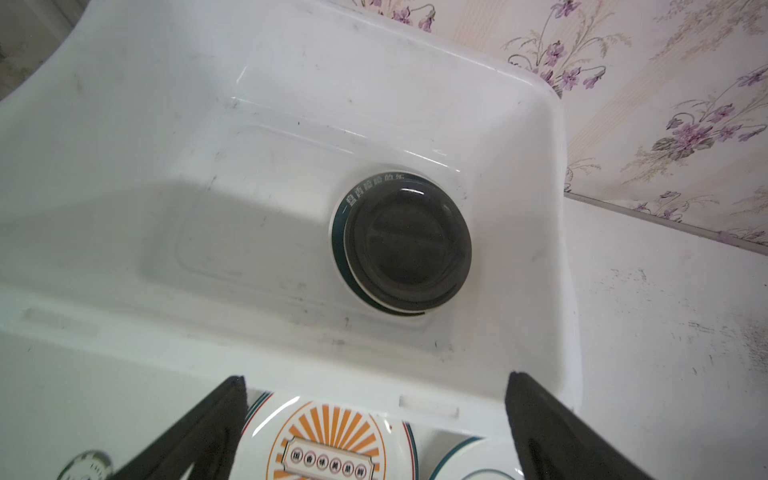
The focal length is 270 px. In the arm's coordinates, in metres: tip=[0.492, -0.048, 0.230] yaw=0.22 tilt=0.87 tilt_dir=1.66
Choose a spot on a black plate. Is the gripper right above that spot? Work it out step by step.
Black plate: at (409, 245)
Where the gripper would land: (356, 378)
Offset right in the picture ~ 0.069 m
Offset up in the picture ~ 0.125 m
Picture right, in the arm's axes = (cos(yaw), sin(yaw)) = (cos(0.22), sin(0.22)) = (0.976, 0.218)
Picture up, in the arm's axes = (-sin(yaw), cos(yaw)) = (-0.218, 0.976)
Move = offset right * picture right + offset up * picture up = 0.069 * (0.976, 0.218) + 0.125 * (-0.218, 0.976) = (0.040, 0.137) m
New position = tip + move = (0.492, -0.048) + (0.040, 0.137) = (0.532, 0.089) m
Distance to move = sqrt(0.040**2 + 0.137**2) = 0.143 m
Lined up (within 0.02 m)? 0.143 >= 0.02, so no
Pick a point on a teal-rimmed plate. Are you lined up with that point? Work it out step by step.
Teal-rimmed plate: at (365, 189)
Where the gripper would land: (356, 378)
Offset right in the picture ~ 0.017 m
Offset up in the picture ~ 0.199 m
Picture right, in the arm's axes = (cos(yaw), sin(yaw)) = (cos(0.22), sin(0.22)) = (0.976, 0.218)
Picture up, in the arm's axes = (-sin(yaw), cos(yaw)) = (-0.218, 0.976)
Move = offset right * picture right + offset up * picture up = 0.017 * (0.976, 0.218) + 0.199 * (-0.218, 0.976) = (-0.027, 0.198) m
New position = tip + move = (0.492, -0.048) + (-0.027, 0.198) = (0.465, 0.150) m
Distance to move = sqrt((-0.027)**2 + 0.198**2) = 0.200 m
Lined up (within 0.02 m)? 0.200 >= 0.02, so no
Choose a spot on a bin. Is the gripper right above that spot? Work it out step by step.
Bin: at (519, 145)
Where the gripper would land: (356, 378)
Offset right in the picture ~ 0.182 m
Offset up in the picture ~ 0.217 m
Picture right, in the arm's axes = (cos(yaw), sin(yaw)) = (cos(0.22), sin(0.22)) = (0.976, 0.218)
Picture up, in the arm's axes = (-sin(yaw), cos(yaw)) = (-0.218, 0.976)
Move = offset right * picture right + offset up * picture up = 0.182 * (0.976, 0.218) + 0.217 * (-0.218, 0.976) = (0.130, 0.251) m
New position = tip + move = (0.492, -0.048) + (0.130, 0.251) = (0.622, 0.203) m
Distance to move = sqrt(0.130**2 + 0.251**2) = 0.283 m
Lined up (within 0.02 m)? 0.283 >= 0.02, so no
